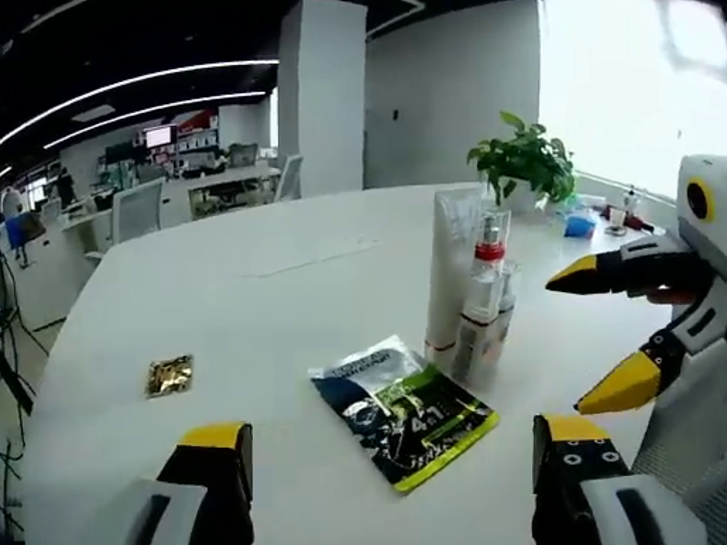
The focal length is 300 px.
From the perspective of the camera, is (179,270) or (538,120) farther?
(538,120)

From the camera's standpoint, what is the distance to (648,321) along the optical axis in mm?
333

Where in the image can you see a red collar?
(490,252)

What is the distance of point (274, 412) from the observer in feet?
0.832

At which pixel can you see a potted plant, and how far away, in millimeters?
(525, 158), 811 millimeters

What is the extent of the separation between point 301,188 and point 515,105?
7.184ft

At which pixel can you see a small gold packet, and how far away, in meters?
[170, 374], 0.283 meters

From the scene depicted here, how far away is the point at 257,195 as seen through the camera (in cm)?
324.4

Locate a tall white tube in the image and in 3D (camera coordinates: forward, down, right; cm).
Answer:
(452, 268), at (24.5, -0.3, 7.5)

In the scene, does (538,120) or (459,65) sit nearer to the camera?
(538,120)

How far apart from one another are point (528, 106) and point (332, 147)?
192.8 centimetres

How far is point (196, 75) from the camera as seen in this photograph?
403.3cm

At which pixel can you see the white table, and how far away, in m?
(260, 284), 0.490 m

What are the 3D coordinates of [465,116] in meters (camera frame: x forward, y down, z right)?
(2.560, -1.566, 0.971)

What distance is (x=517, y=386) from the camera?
0.266m

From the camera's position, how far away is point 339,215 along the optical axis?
2.831 feet

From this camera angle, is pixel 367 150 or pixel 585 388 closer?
pixel 585 388

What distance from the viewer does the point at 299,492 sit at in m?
0.180

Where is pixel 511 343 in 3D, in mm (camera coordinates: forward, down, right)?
(329, 88, 182)

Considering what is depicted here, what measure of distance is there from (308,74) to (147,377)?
2974 mm

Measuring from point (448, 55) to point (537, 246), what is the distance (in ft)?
9.596

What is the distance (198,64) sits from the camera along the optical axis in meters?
3.466
